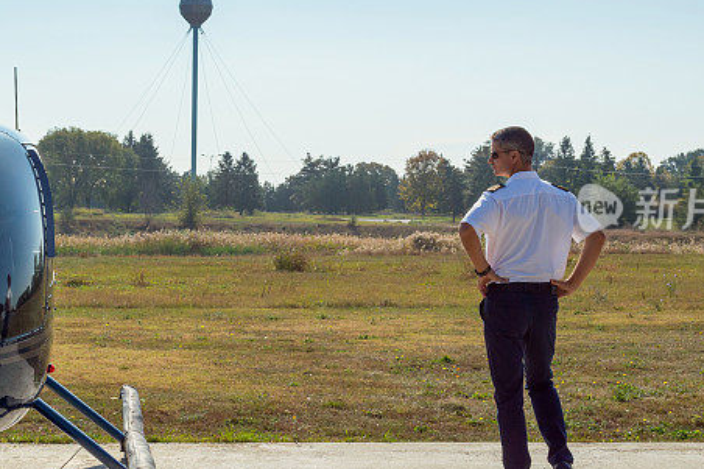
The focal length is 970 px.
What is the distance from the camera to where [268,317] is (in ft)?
60.8

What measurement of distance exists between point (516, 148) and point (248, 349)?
28.4 feet

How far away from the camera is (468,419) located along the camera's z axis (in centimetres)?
862

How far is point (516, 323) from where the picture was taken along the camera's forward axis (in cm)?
532

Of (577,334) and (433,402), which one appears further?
(577,334)

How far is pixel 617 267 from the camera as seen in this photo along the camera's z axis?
1486 inches

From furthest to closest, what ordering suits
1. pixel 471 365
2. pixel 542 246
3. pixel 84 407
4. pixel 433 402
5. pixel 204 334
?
1. pixel 204 334
2. pixel 471 365
3. pixel 433 402
4. pixel 84 407
5. pixel 542 246

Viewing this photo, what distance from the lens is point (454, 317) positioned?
738 inches

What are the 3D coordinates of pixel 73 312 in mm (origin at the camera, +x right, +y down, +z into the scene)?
(-5520, 1550, 19074)

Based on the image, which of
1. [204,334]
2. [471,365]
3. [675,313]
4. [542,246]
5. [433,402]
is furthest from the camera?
[675,313]

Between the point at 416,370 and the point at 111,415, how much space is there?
14.0ft

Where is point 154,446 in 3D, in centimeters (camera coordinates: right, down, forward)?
(-140, 151, 688)

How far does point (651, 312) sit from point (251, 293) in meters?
9.47

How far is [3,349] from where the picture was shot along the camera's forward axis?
457cm

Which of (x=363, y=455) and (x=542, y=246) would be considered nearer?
(x=542, y=246)

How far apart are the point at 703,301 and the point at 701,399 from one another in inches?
539

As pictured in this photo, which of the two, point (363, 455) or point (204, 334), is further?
point (204, 334)

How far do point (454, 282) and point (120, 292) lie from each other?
968 centimetres

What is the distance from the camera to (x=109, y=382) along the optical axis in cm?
1053

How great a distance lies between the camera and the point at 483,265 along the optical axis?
5.33 m

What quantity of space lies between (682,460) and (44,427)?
4.84 meters

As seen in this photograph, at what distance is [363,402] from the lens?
9405 millimetres

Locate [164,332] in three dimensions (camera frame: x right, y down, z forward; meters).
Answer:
(-3.04, 1.59, 15.64)
